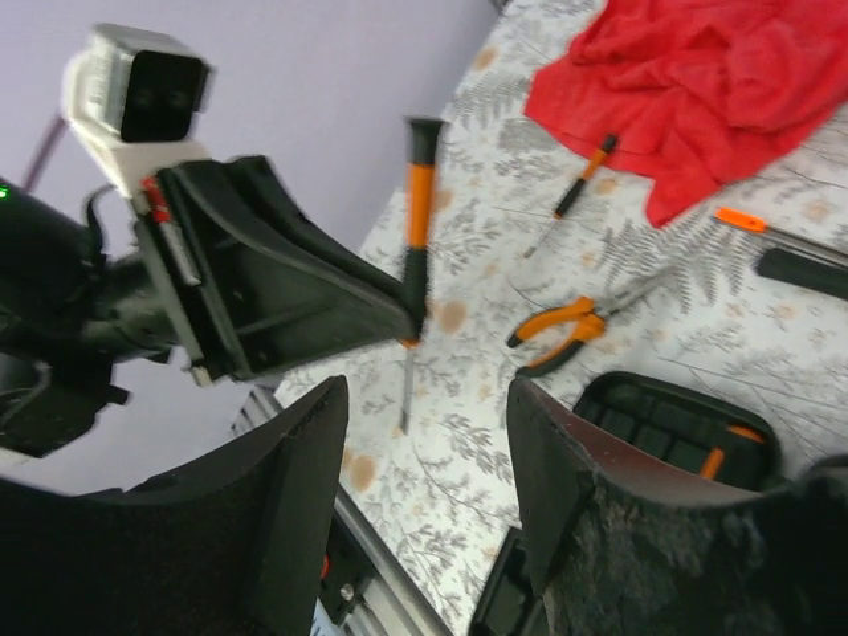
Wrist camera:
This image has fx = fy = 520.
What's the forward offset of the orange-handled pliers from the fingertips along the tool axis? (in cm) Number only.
21.3
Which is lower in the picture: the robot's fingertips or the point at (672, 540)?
The point at (672, 540)
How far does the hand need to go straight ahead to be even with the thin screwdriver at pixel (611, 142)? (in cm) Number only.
37.6
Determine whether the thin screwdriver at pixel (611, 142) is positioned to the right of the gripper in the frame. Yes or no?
Yes
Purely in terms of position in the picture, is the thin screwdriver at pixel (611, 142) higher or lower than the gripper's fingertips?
Higher
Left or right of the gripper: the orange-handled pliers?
right
